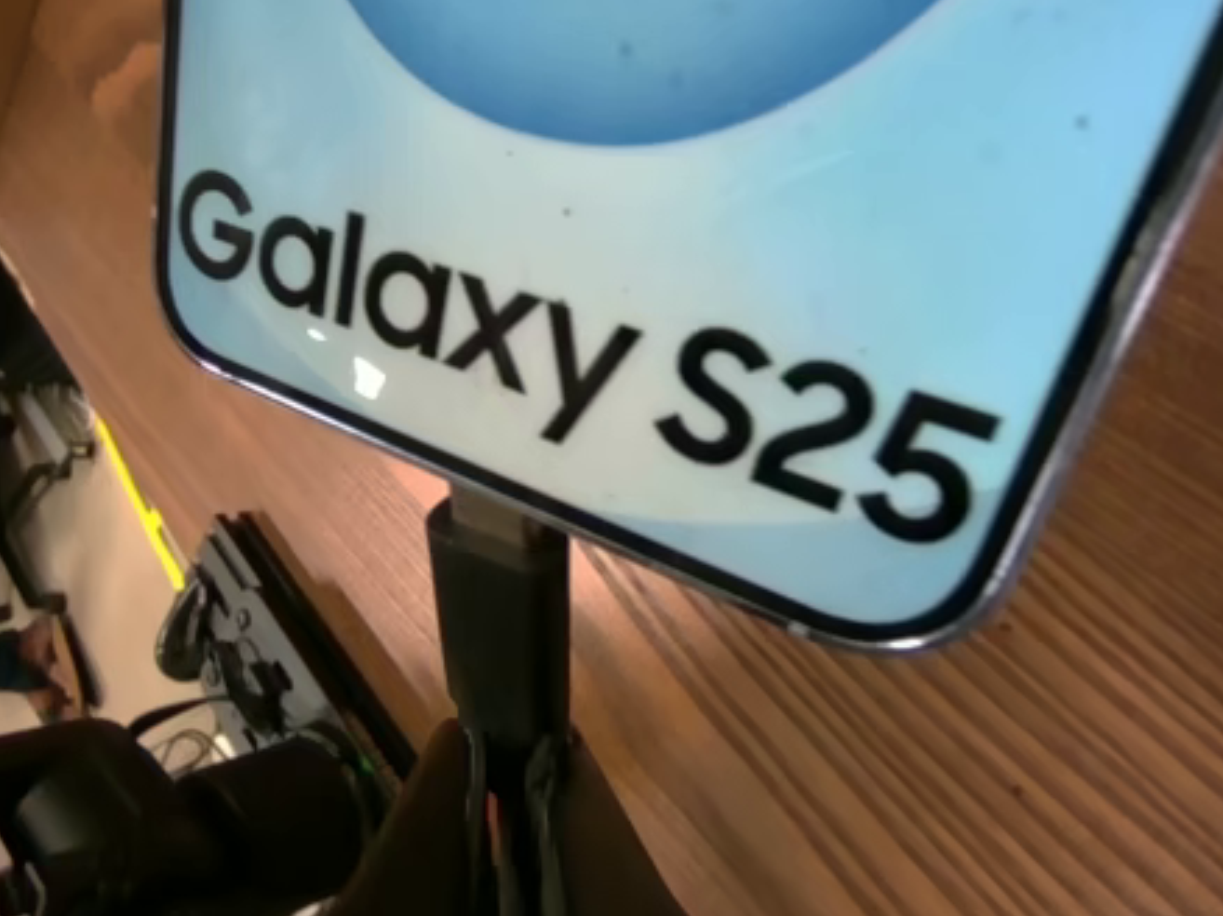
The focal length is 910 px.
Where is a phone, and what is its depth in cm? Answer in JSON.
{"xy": [671, 216], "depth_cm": 5.6}
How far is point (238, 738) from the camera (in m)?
0.41
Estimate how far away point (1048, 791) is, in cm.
23.3
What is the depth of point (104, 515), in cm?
211.1
